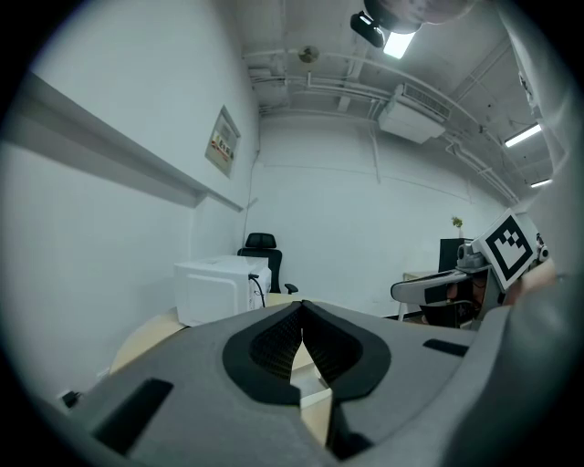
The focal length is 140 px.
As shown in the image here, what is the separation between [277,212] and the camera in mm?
1673

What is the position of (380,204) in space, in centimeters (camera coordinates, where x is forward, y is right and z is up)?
(167.2, 113.6, 38.5)

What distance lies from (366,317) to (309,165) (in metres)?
1.89

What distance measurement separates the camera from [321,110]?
1679mm

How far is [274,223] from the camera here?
1.67 m

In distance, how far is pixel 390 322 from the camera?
0.212 ft

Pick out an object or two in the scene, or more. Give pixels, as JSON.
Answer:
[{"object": "case", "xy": [314, 396]}]

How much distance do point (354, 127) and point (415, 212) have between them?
1.61m

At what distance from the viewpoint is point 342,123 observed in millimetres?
1761

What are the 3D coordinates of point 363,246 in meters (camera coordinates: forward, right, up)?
(1.646, 0.851, -0.170)

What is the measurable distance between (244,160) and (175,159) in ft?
3.33

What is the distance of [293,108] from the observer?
5.462 ft

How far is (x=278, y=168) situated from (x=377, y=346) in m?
1.91

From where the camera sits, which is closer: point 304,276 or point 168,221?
point 168,221

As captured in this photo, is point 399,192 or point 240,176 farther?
point 399,192

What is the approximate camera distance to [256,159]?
1.72 meters

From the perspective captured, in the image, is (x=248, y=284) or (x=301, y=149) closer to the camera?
(x=248, y=284)

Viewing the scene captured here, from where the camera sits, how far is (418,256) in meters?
1.63
